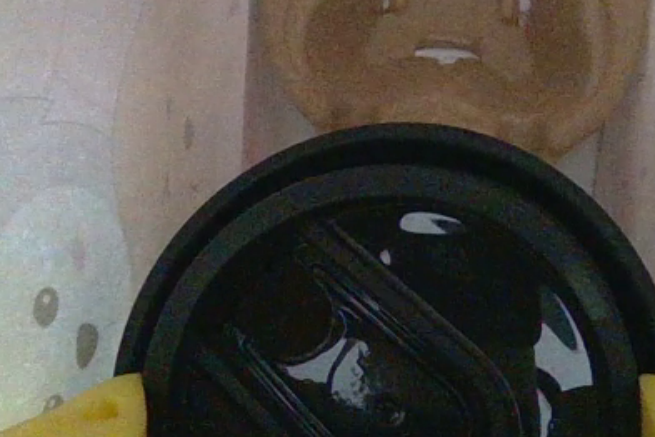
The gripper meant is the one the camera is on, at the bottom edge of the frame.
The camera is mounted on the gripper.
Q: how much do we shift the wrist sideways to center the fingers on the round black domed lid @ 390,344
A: Left by 0.2 cm
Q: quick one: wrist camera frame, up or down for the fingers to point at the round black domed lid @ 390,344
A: Up
